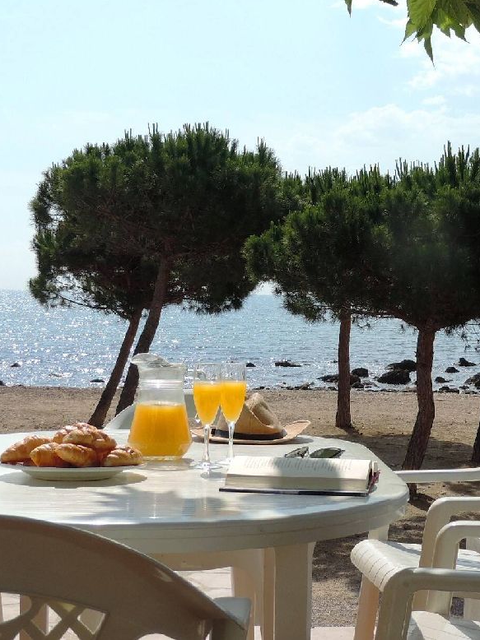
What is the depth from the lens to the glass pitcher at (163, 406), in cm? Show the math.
Edges: (162, 357), (156, 459)
Actual span parallel to the image plane ≈ 25.4 cm
Apparent span = √((162 - 156)² + (459 - 357)²) = 102 px
Focal length ≈ 1000 px
Depth = focal length · actual span / apparent span = 1000 · 25.4 / 102 = 249.0 cm
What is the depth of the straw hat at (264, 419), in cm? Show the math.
Edges: (217, 419), (310, 424)
Actual span parallel to the image plane ≈ 27.3 cm
Apparent span = √((310 - 217)² + (424 - 419)²) = 93 px
Depth = focal length · actual span / apparent span = 1000 · 27.3 / 93 = 293.5 cm
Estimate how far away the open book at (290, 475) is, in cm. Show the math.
Edges: (225, 472), (377, 477)
Actual span parallel to the image plane ≈ 32.6 cm
Apparent span = √((377 - 225)² + (477 - 472)²) = 152 px
Depth = focal length · actual span / apparent span = 1000 · 32.6 / 152 = 214.5 cm
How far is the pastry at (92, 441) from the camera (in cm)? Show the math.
Edges: (63, 430), (116, 447)
Actual span parallel to the image plane ≈ 12.4 cm
Apparent span = √((116 - 63)² + (447 - 430)²) = 56 px
Depth = focal length · actual span / apparent span = 1000 · 12.4 / 56 = 221.4 cm
